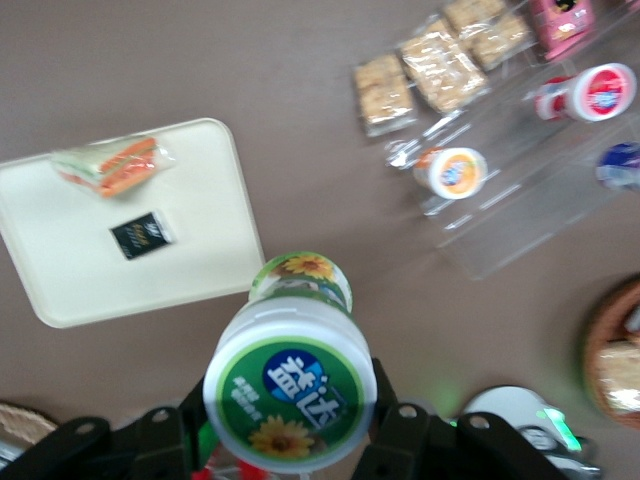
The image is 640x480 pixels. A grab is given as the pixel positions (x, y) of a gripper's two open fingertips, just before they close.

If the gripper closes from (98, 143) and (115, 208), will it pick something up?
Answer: Yes

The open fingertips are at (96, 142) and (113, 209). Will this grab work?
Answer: Yes

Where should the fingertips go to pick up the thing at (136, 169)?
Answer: [[75, 148], [85, 189]]

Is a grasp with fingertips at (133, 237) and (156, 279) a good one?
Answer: No

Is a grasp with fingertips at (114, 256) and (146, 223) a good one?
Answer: No

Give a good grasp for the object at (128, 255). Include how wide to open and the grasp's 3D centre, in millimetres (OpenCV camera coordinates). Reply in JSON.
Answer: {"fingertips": [[134, 211], [158, 254]], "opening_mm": 74, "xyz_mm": [-274, -11, 590]}

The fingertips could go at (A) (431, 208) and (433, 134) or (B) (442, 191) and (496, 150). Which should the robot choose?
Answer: A

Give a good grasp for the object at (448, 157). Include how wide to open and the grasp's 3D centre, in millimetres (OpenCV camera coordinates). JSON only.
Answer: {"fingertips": [[437, 203], [456, 138]], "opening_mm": 75, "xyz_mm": [140, -79, 438]}

